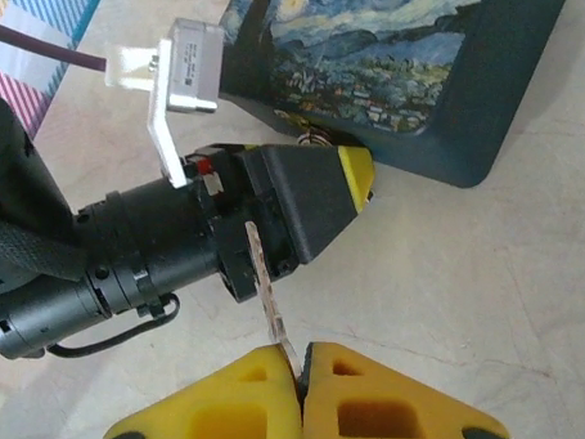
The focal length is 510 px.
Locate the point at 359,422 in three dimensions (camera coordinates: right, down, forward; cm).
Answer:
(1.0, 2.9, 7.5)

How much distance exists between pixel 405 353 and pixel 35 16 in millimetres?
665

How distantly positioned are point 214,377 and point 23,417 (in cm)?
46.7

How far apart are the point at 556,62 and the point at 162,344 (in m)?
0.310

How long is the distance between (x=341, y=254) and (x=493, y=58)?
0.446 ft

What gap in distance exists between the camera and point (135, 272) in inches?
9.03

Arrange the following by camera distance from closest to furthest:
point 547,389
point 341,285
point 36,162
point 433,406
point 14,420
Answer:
point 433,406, point 36,162, point 547,389, point 341,285, point 14,420

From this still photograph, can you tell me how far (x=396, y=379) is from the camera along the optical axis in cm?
7.7

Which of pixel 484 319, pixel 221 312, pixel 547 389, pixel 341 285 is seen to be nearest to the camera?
pixel 547 389

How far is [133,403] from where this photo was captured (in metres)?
0.374

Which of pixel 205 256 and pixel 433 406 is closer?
pixel 433 406

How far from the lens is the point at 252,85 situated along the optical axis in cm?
27.5

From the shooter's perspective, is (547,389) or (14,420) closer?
(547,389)

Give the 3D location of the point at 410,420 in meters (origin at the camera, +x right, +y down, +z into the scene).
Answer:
(0.016, 0.027, 0.069)

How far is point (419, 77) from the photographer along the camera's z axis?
20.9cm

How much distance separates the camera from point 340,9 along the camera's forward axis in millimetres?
250

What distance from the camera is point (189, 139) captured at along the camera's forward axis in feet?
1.399

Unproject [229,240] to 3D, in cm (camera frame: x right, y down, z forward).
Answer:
(-2.7, 0.9, 22.1)

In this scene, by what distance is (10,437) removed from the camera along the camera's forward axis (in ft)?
1.516

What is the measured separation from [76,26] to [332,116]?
61.5 centimetres

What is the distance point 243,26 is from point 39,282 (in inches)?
7.14

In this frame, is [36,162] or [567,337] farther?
[567,337]

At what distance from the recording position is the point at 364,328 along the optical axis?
10.90 inches
